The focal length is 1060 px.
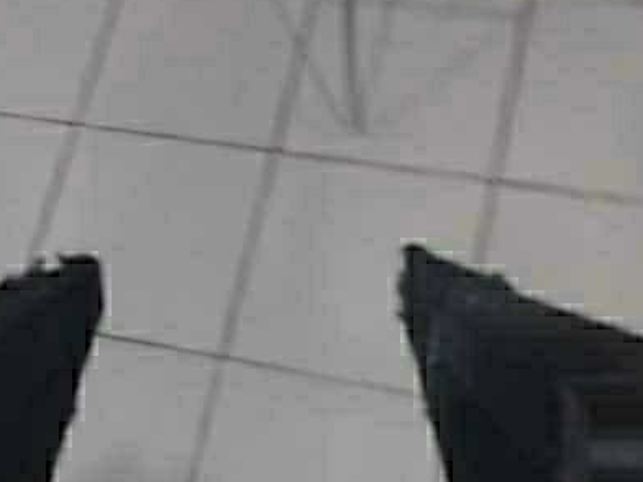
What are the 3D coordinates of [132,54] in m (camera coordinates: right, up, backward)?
(-0.260, 0.256, -1.434)

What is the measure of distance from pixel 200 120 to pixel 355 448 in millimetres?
475

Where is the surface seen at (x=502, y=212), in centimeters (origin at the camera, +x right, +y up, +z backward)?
(22.2, 3.5, -130.1)

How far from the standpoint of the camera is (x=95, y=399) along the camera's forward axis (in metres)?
1.300

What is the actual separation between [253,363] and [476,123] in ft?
1.353

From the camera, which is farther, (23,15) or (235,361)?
(23,15)

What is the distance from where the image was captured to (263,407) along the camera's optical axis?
1.260m

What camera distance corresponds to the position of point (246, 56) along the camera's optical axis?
1411mm

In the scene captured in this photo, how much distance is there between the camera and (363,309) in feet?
4.212

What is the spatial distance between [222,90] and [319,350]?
14.86 inches

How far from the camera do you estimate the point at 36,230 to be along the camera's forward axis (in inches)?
53.96

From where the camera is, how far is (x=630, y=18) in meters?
1.361

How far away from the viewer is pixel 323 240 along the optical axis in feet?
4.320

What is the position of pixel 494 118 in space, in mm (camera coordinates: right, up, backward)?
(219, 156, -1341)

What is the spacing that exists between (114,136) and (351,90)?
32.3 cm

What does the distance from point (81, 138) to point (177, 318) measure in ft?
0.959

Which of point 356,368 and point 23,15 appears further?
point 23,15

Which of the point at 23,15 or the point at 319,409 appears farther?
the point at 23,15

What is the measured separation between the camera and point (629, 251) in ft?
4.151

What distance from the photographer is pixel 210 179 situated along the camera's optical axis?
1361 mm

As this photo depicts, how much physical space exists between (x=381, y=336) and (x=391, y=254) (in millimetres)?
104
